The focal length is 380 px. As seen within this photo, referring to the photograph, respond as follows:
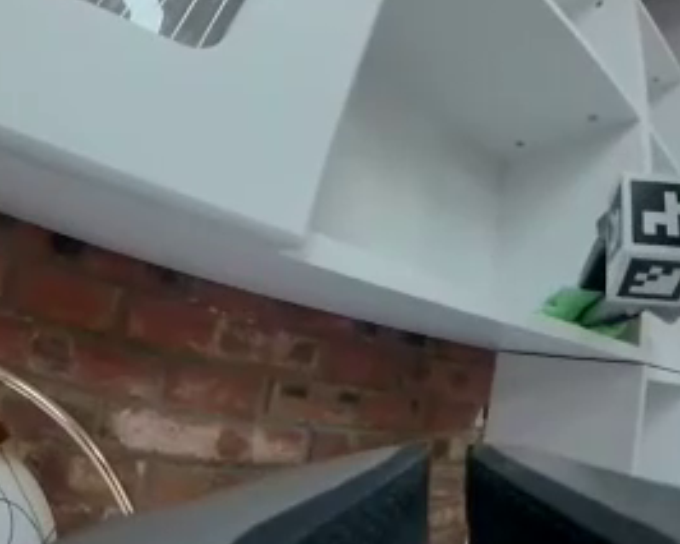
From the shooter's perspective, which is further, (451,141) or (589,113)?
(451,141)

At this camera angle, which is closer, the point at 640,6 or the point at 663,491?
the point at 663,491

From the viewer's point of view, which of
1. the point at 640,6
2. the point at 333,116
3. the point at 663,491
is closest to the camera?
the point at 663,491

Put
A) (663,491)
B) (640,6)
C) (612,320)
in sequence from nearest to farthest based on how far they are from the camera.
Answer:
1. (663,491)
2. (612,320)
3. (640,6)

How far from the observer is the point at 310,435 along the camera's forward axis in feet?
1.621

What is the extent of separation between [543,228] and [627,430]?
11.71 inches

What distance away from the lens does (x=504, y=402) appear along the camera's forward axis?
1.656 feet

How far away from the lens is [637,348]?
0.334 meters

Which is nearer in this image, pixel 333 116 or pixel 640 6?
pixel 333 116

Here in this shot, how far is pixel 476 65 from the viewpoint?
1.350ft

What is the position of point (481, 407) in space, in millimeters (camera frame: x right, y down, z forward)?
(238, 241, 622)

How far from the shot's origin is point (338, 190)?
1.507 ft

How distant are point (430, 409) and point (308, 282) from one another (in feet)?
1.388

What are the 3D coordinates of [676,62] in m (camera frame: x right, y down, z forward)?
(0.663, -0.442, 0.530)

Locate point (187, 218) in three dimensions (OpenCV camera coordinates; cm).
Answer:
(-6.1, -2.1, 15.6)

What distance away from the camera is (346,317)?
1.722ft

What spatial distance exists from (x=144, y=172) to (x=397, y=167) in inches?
15.87

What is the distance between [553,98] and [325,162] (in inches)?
16.40

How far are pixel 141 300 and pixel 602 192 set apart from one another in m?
0.572

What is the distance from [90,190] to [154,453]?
0.367 meters

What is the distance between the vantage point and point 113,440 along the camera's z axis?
39.9 centimetres

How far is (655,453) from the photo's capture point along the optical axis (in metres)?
0.479

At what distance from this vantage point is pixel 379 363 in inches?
21.39
